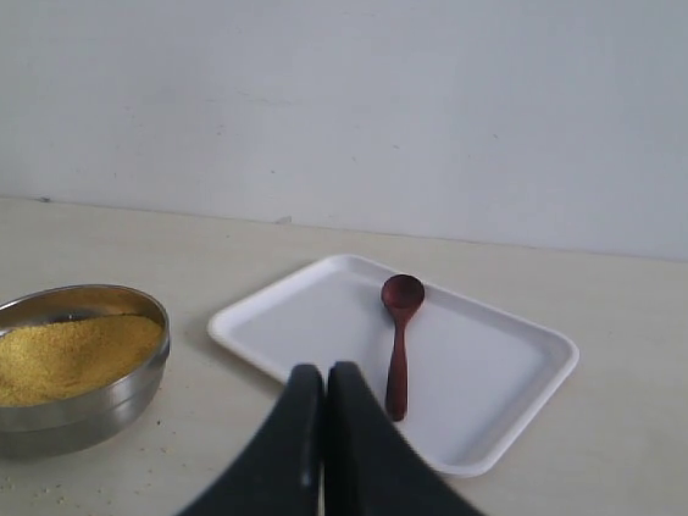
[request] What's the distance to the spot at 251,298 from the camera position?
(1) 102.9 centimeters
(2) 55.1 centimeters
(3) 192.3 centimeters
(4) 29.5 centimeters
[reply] 2
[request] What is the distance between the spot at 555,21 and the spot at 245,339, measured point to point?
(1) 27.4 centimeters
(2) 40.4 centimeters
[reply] 2
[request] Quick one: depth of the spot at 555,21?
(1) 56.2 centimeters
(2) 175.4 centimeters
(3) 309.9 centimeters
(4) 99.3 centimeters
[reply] 1
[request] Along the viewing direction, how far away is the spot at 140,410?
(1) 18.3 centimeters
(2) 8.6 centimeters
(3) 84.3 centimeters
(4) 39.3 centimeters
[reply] 4
